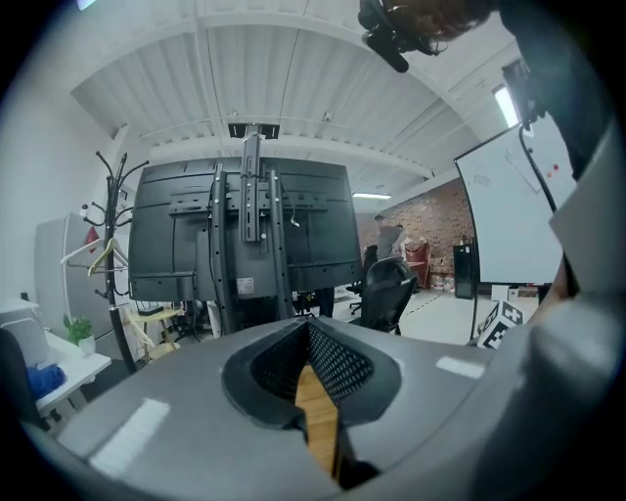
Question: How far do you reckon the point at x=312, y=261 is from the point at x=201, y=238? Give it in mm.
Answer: Around 479 millimeters.

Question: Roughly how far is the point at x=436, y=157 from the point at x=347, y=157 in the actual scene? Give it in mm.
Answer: 2099 millimeters

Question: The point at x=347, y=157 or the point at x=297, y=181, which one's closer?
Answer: The point at x=297, y=181, it seems.

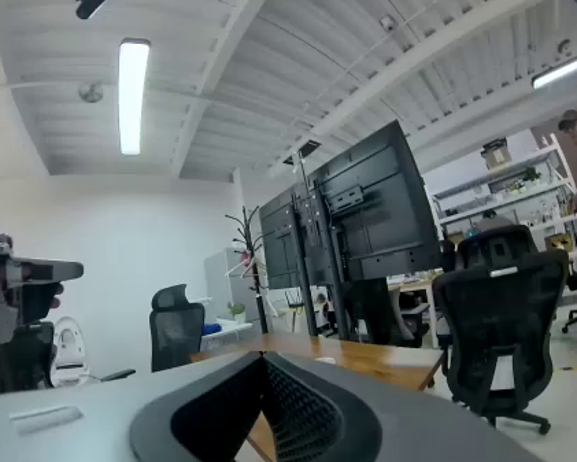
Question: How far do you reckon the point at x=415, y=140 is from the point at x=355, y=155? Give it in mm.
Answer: Around 2716 millimeters.

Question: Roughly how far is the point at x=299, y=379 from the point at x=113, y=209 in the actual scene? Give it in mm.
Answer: 2731 millimeters

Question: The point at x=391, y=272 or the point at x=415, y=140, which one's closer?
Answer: The point at x=391, y=272, it seems.

